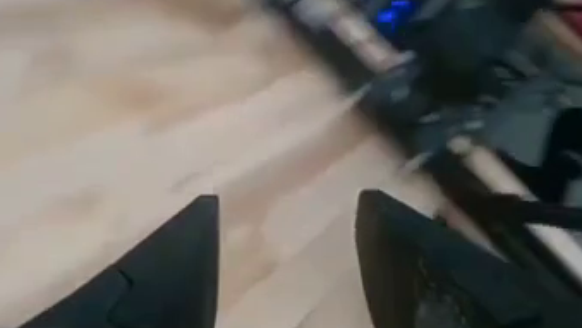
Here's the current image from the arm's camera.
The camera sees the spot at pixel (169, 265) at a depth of 7.3 cm.
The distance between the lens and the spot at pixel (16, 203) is 36.0 cm.
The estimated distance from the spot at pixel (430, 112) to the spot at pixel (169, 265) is 64.5 cm.
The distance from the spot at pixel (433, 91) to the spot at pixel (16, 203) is 48.3 cm.
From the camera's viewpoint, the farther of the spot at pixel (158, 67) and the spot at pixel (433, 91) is the spot at pixel (433, 91).
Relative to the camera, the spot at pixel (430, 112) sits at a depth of 68.7 cm.
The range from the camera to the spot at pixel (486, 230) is 69.8 cm.
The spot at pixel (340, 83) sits 73.4 cm from the camera.
